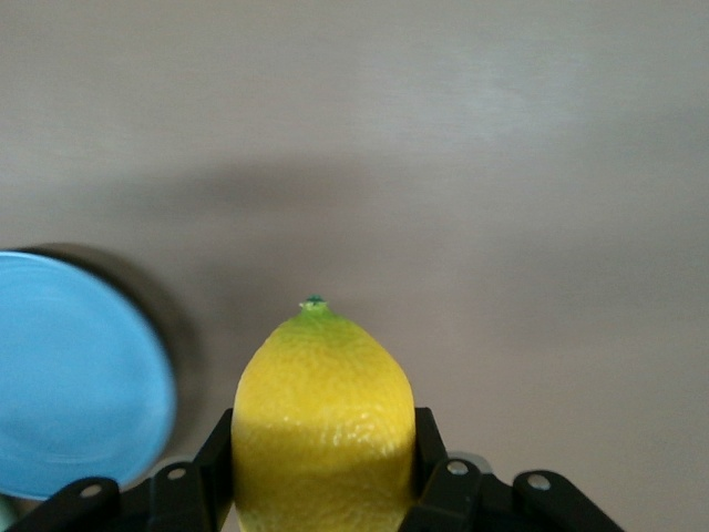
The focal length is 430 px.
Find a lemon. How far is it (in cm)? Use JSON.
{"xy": [324, 427], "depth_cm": 11.4}
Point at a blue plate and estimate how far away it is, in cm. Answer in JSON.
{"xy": [90, 396], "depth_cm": 31.7}
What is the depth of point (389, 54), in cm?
26.0
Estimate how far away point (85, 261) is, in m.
0.298
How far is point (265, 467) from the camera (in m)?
0.115
